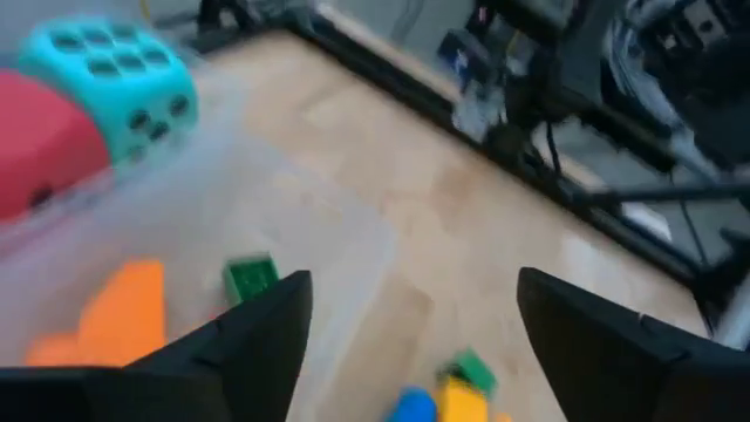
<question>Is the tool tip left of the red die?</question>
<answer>No</answer>
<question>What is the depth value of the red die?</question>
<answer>19.4 centimetres, roughly.</answer>
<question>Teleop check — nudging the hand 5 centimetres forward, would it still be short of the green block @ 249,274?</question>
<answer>Yes</answer>
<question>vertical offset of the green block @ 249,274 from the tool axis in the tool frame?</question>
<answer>The gripper should go 6.6 centimetres down.</answer>
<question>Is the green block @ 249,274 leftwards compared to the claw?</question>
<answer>Yes</answer>
